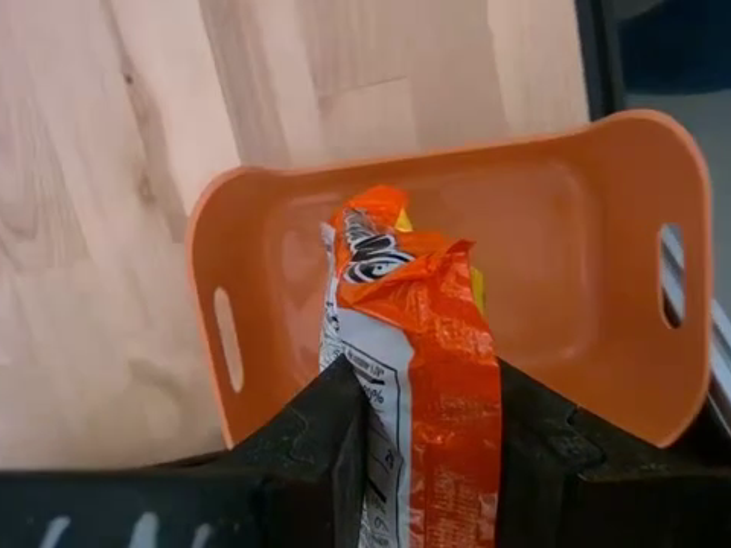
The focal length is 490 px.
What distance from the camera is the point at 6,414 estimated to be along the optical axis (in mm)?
288

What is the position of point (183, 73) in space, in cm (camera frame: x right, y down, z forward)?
(-9.4, -10.3, 25.5)

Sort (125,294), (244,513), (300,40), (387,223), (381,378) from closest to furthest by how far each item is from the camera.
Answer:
(244,513) → (381,378) → (387,223) → (300,40) → (125,294)

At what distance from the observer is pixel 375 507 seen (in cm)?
8.2

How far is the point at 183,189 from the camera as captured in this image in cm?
26.7

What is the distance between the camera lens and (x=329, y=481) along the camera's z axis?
0.05 m

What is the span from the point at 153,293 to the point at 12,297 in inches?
3.05

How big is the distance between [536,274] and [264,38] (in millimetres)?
194

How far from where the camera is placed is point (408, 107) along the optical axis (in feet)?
0.86

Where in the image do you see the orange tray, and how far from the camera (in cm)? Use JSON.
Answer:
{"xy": [596, 229], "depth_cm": 26.9}

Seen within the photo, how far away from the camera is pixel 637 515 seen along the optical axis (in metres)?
0.04

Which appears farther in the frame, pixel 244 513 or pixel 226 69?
pixel 226 69

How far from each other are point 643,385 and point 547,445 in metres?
0.21

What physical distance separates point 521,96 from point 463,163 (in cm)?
5.2

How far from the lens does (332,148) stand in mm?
266

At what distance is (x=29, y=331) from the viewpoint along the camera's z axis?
10.98 inches

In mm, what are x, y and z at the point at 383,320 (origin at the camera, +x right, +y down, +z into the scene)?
(3, 8, 81)

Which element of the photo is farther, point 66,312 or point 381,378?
point 66,312
